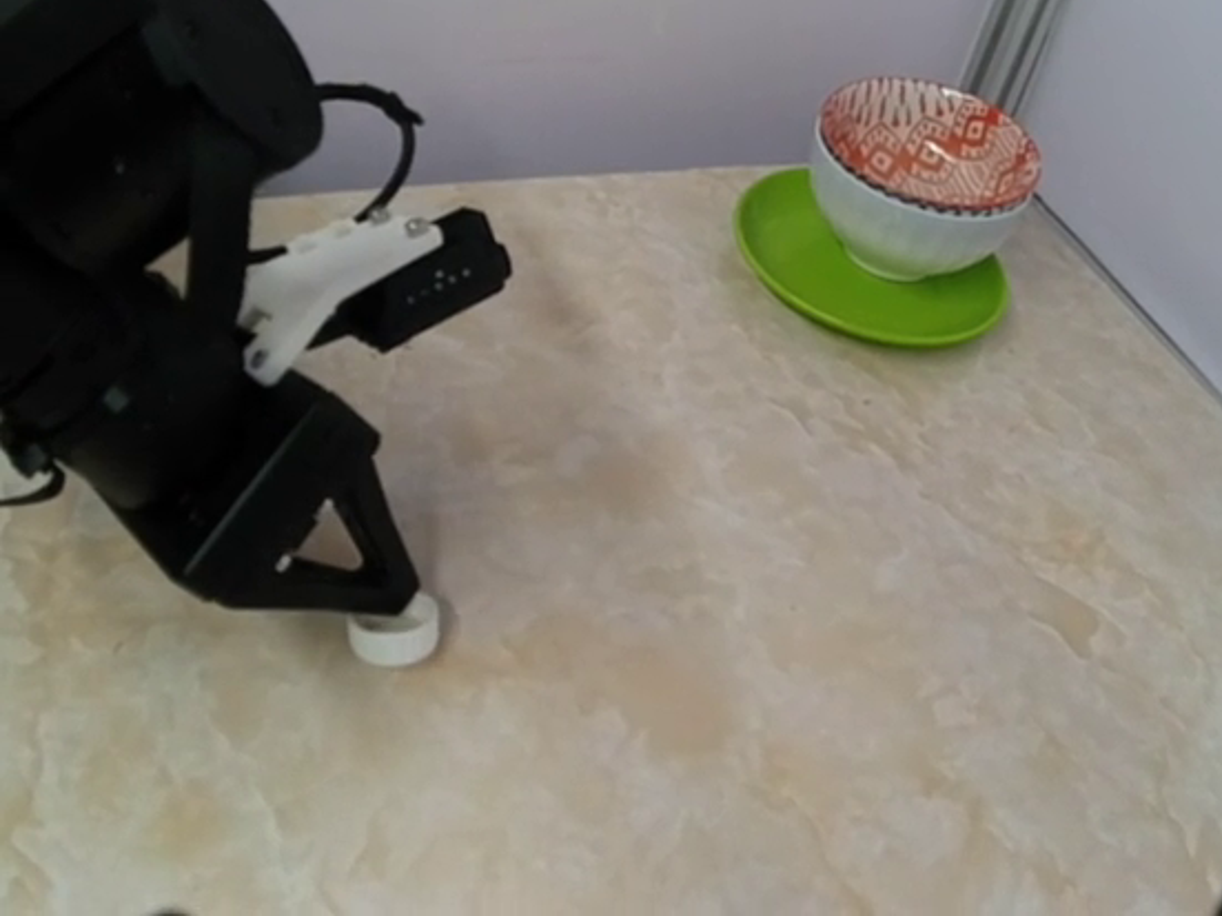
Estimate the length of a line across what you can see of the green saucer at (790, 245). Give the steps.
Real size ≈ 14.4 cm
Edge pixels: (739, 211), (987, 328)
Apparent size = sqrt((987 - 739)^2 + (328 - 211)^2) = 274 px
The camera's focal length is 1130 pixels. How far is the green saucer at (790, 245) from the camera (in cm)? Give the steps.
Depth = focal length * real size / apparent size = 1130 * 14.4 / 274 = 59.4 cm
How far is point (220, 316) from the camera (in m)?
0.267
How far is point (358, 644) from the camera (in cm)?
36.1
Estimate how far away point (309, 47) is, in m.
0.546
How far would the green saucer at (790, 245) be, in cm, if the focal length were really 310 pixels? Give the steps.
Depth = focal length * real size / apparent size = 310 * 14.4 / 274 = 16.3 cm
